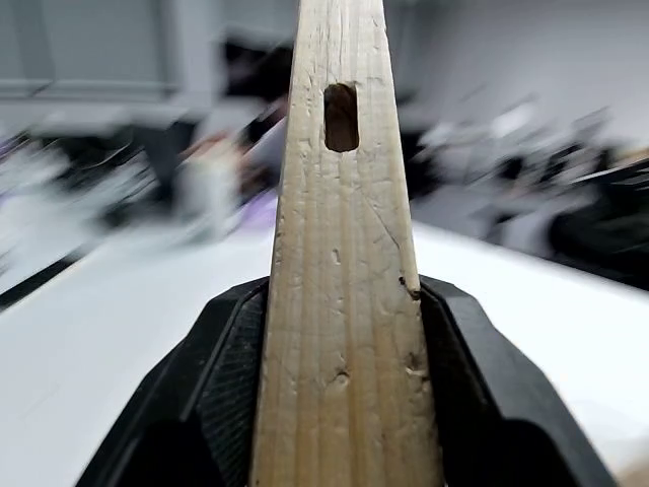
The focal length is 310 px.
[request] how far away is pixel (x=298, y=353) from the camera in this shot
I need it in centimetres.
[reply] approx. 7.1 cm
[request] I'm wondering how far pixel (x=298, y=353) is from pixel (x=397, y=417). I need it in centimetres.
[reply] approx. 2.5 cm
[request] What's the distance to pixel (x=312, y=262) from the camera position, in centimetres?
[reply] approx. 8.1 cm
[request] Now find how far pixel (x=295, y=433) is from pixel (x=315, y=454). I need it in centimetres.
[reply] approx. 0.6 cm
